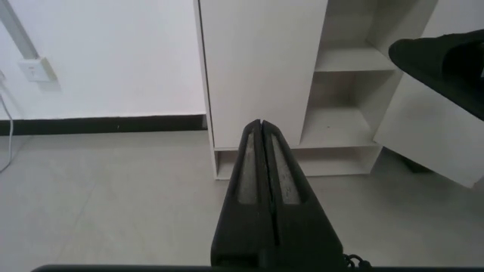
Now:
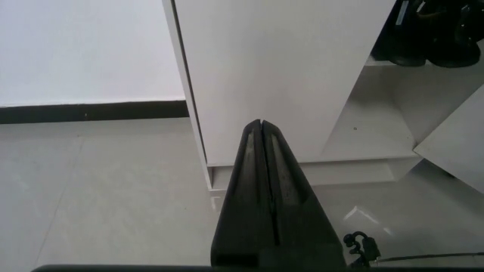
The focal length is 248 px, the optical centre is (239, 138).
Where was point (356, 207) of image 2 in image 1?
[336, 192]
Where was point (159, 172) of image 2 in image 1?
[175, 167]
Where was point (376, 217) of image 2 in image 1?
[352, 199]
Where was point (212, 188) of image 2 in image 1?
[218, 176]
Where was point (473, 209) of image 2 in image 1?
[432, 193]
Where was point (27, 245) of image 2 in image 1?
[68, 218]
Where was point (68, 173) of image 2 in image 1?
[102, 168]
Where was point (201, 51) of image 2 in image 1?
[215, 54]
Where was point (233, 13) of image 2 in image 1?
[234, 31]
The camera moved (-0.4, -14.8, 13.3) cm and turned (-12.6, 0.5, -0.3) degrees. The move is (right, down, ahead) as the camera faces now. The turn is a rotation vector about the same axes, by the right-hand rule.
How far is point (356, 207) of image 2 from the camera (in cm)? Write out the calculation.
Match in image 1: (336, 192)
Lens distortion: small
Corrected for the turn = (336, 192) rotated by (12.6, -0.5, 0.3) degrees = (331, 137)
Disparity in y = 137 − 207 = -70 px
Pixels from centre = 137 − 138 = -1 px
Depth = (focal length × move down − pixels from centre × move ahead) / disparity = (248 × (-14.8) − (-1) × 13.3) / (-70) = (-3670.4 − (-13.3)) / (-70) = -3657.1 / (-70) = 52.2 cm
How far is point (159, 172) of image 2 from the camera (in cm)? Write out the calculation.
Match in image 1: (175, 167)
Lens distortion: small
Corrected for the turn = (175, 167) rotated by (12.6, -0.5, 0.3) degrees = (173, 112)
Disparity in y = 112 − 172 = -60 px
Pixels from centre = 112 − 138 = -26 px
Depth = (focal length × move down − pixels from centre × move ahead) / disparity = (248 × (-14.8) − (-26) × 13.3) / (-60) = (-3670.4 − (-345.8)) / (-60) = -3324.6 / (-60) = 55.4 cm
